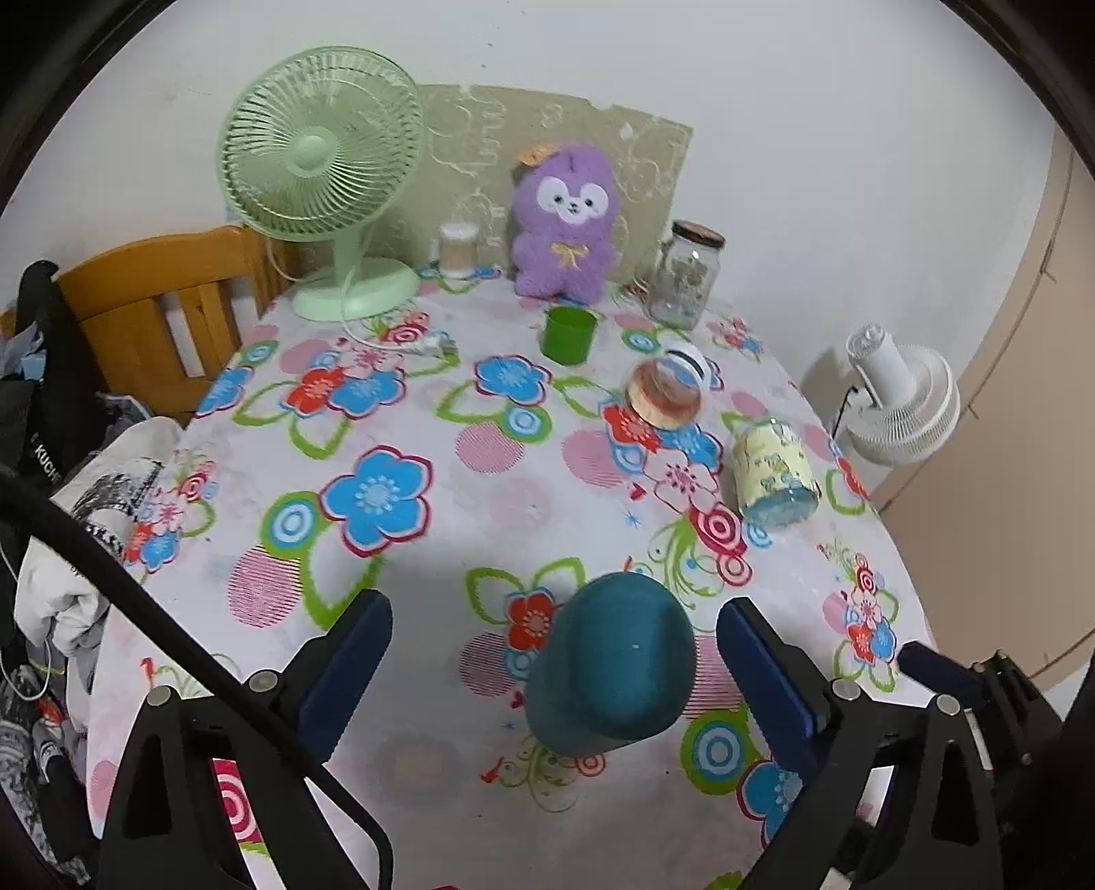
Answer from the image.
Which is closer to the camera if you compare the dark teal cup at [612, 657] and the green desk fan? Answer: the dark teal cup
Which is closer to the camera if you compare the flower-print tablecloth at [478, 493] and the small green cup at [567, 334]? Answer: the flower-print tablecloth
0.03 m wide hole, the small green cup at [567, 334] pass or not
(Y/N) Answer: N
Please report the distance between the lens and the purple plush toy. In metres, please. Answer: around 0.457 m
